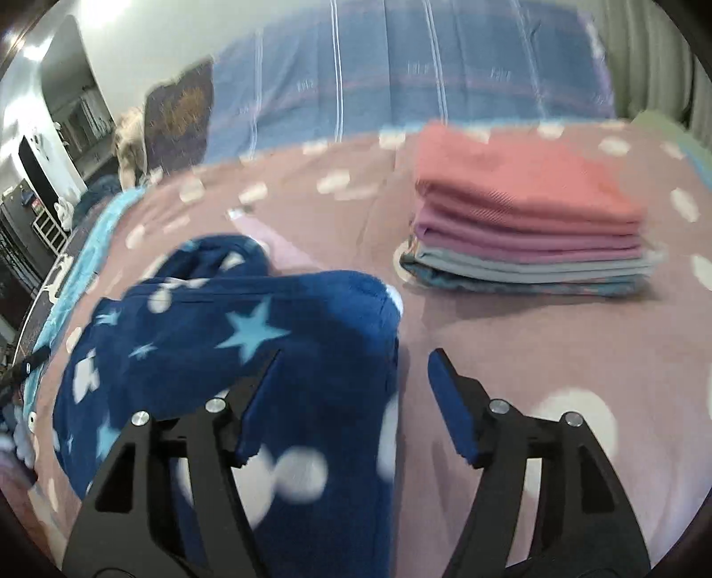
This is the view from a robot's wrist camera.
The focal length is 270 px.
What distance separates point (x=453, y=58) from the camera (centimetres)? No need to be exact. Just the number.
56
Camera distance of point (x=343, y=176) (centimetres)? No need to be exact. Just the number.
53
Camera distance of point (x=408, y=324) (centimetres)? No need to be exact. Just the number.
20
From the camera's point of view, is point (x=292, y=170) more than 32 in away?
No.
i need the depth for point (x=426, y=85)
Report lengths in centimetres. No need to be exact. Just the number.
61
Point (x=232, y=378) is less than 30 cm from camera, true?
Yes.
